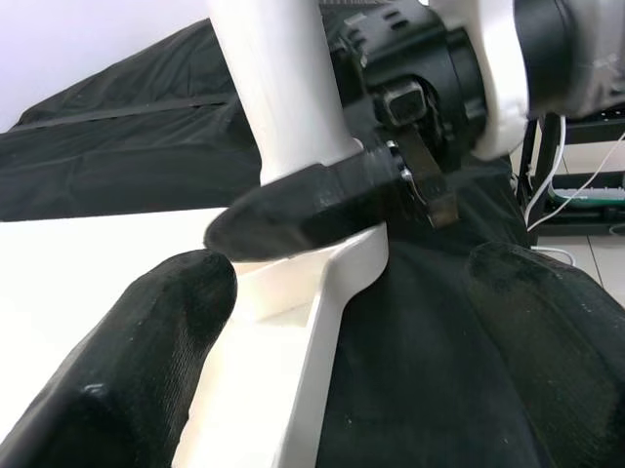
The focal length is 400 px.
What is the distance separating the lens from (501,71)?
0.12 meters

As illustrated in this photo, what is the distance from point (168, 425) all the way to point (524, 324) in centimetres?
6.5

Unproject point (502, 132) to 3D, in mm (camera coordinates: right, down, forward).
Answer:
(61, -33, 130)

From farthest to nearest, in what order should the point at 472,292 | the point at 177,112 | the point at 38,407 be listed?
the point at 177,112 → the point at 472,292 → the point at 38,407

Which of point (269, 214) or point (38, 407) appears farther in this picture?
point (269, 214)

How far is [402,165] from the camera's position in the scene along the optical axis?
0.408 feet

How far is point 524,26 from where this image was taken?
0.12 meters

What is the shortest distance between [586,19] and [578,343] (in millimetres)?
99

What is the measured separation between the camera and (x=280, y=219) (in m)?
0.12

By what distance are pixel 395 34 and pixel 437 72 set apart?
17mm

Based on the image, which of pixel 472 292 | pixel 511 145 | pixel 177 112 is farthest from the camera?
pixel 177 112

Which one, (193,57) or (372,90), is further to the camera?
(193,57)

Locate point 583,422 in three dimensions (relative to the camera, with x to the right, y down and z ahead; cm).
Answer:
(4.1, 2.9, 6.1)

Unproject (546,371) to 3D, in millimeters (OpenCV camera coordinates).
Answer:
(40, 24, 69)

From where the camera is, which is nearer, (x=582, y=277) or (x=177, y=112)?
(x=582, y=277)

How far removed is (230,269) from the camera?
0.10 m

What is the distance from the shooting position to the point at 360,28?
129 millimetres

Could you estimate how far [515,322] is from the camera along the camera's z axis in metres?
0.08

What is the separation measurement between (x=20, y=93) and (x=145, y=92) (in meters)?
0.22

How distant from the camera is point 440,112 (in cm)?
12.7

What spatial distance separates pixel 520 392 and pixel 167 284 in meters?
0.07

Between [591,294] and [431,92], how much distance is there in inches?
3.12

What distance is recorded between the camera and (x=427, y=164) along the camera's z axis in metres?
0.12
